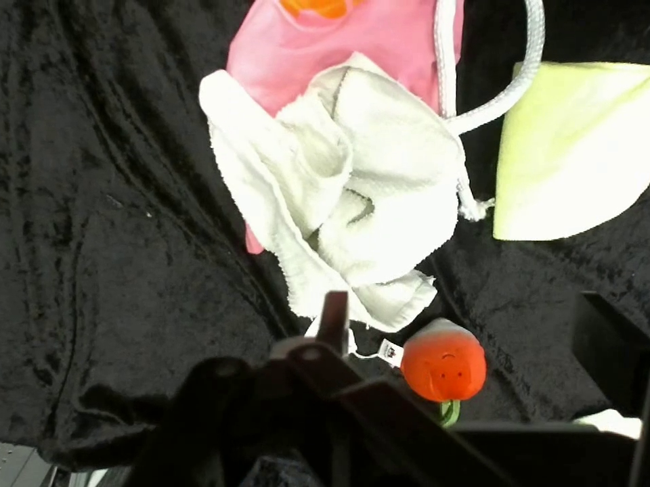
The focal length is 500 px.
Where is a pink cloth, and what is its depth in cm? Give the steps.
Location: (283, 51)
Edge pixels: (228, 57), (435, 57)
Span in the image = 435 - 228 = 207 px
Real span ≈ 15.1 cm
Distance = focal length × real span / span in the image = 500 × 15.1 / 207 = 36.5 cm
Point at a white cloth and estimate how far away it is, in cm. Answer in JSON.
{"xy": [340, 170], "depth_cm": 35.4}
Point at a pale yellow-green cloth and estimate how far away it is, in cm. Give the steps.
Location: (599, 117)
Edge pixels: (599, 224), (610, 63)
Span in the image = √((610 - 599)² + (224 - 63)²) = 161 px
Real span ≈ 14.7 cm
Distance = focal length × real span / span in the image = 500 × 14.7 / 161 = 45.7 cm
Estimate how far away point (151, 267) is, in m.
0.436
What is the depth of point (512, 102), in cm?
39.7
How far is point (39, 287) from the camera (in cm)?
42.3
